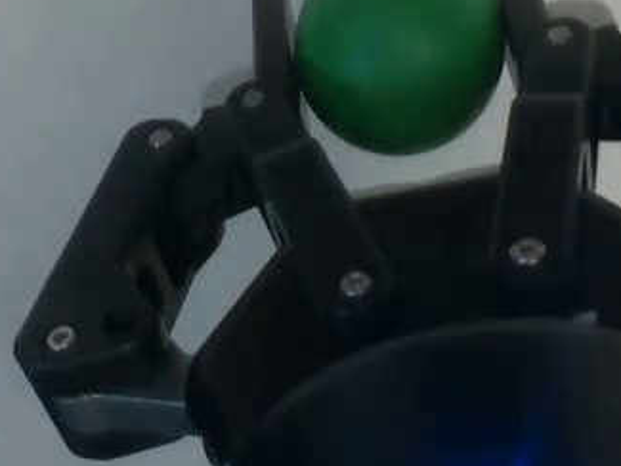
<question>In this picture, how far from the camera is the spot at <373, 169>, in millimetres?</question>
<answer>464 millimetres</answer>
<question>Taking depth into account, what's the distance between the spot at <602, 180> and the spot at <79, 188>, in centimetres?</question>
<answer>21.3 centimetres</answer>
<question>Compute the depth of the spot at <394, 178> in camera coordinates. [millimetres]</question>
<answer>466 millimetres</answer>
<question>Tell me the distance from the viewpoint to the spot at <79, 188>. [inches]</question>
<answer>19.1 inches</answer>
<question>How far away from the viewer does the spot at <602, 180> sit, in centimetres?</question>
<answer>46.5 centimetres</answer>
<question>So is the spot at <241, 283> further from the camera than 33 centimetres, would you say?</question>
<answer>yes</answer>
